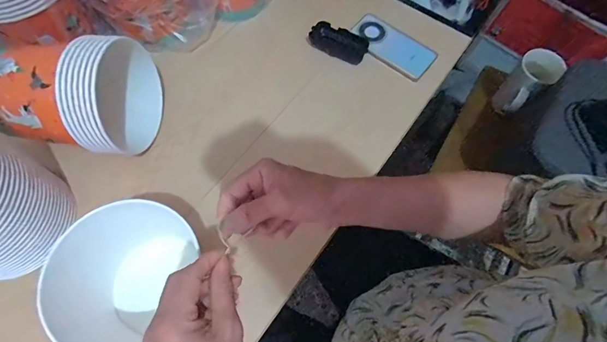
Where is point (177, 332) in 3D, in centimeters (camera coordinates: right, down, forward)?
(-10.0, 12.9, 27.4)

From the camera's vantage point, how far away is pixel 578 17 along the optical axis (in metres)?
0.967

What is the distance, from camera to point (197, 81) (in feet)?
2.050

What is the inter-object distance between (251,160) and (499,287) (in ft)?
1.313

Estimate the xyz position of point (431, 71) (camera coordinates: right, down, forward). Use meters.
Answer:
(0.233, -0.180, 0.626)

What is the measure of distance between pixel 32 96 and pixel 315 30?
0.453m

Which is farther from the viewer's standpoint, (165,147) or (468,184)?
(165,147)

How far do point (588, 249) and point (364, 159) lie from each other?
342 millimetres

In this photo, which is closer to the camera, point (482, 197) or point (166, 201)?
point (482, 197)

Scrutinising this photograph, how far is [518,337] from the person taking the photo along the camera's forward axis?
0.245 m

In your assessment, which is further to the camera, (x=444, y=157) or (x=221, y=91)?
(x=444, y=157)

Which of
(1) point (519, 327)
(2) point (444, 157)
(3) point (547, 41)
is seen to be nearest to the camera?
(1) point (519, 327)

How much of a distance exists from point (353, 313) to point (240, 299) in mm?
162

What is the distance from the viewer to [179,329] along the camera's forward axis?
0.275 m

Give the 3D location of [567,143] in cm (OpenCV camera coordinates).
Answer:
(42.5, -4.3, 55.4)

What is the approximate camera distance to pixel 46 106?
44.0cm

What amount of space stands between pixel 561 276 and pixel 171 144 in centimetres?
52.9

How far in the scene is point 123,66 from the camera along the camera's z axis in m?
0.485

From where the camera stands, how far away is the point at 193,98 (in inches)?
23.80

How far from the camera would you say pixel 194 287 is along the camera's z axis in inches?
11.90

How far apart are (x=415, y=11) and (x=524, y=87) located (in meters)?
0.272

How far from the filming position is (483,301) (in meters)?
0.289

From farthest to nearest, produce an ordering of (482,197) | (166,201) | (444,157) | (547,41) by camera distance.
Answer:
(547,41)
(444,157)
(166,201)
(482,197)
